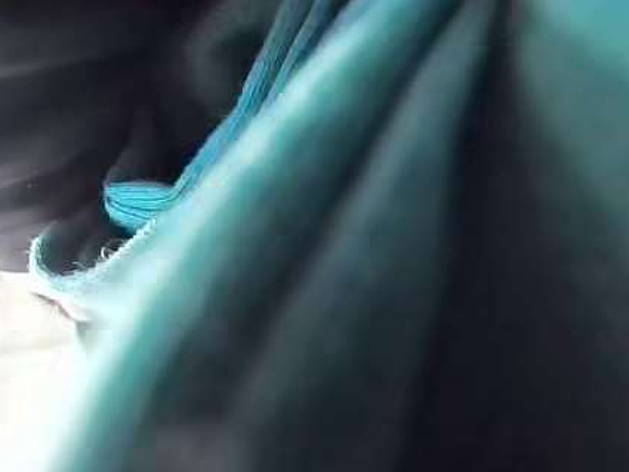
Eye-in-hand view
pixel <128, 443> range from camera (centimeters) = 8.3
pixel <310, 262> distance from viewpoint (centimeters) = 6.4
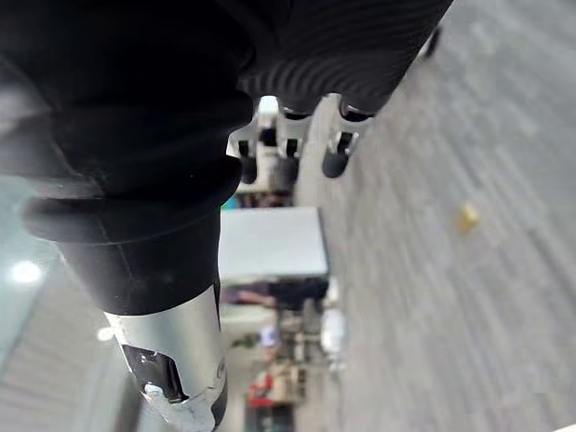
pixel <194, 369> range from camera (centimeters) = 9.0
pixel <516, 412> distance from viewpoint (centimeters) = 96.1
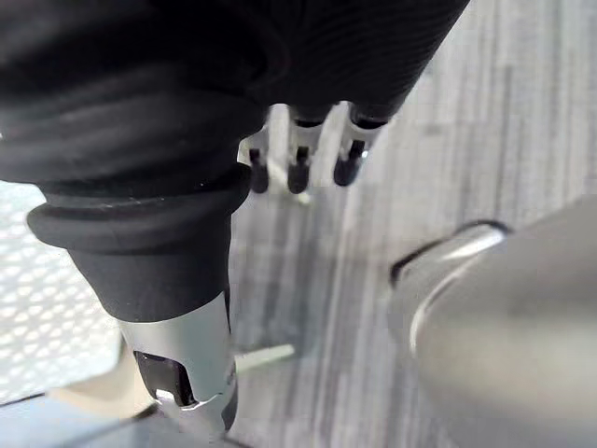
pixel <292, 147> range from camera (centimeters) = 13.9
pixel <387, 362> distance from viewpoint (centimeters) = 55.8
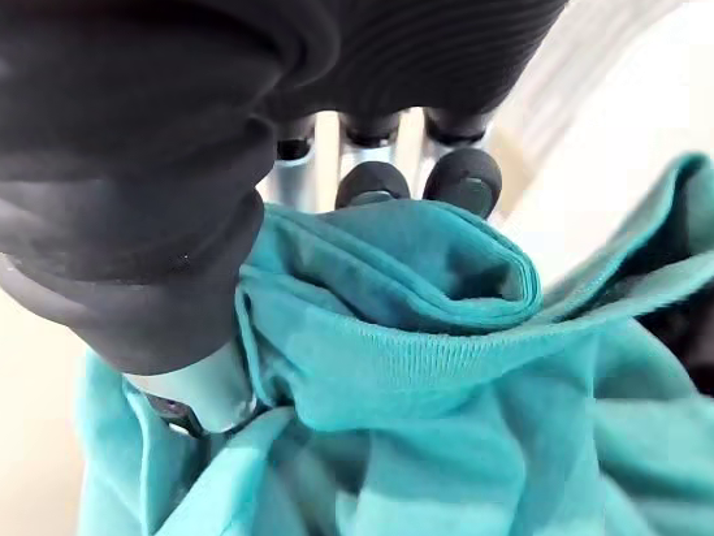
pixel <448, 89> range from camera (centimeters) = 8.7
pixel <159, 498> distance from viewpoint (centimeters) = 8.2
